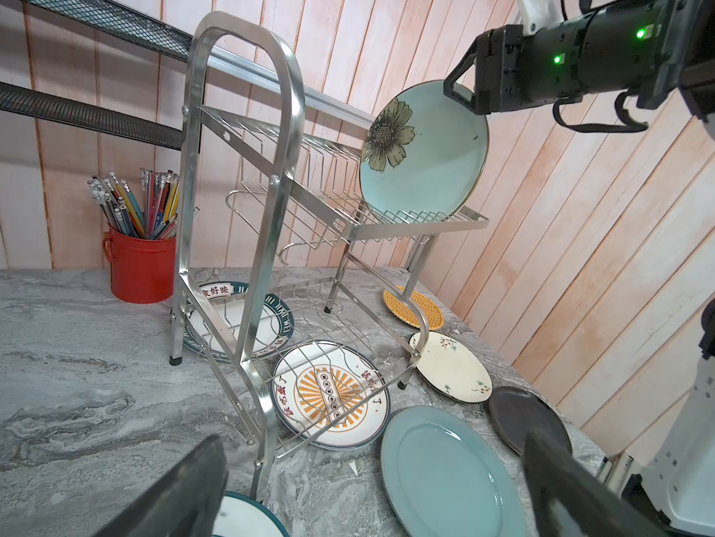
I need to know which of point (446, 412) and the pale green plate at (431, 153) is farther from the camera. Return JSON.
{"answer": "point (446, 412)"}
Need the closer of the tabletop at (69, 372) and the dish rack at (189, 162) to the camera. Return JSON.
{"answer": "dish rack"}
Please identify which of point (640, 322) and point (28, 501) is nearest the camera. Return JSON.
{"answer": "point (28, 501)"}
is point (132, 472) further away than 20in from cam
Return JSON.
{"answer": false}
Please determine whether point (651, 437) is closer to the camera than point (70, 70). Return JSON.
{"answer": false}
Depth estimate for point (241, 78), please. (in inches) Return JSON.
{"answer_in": 21.0}
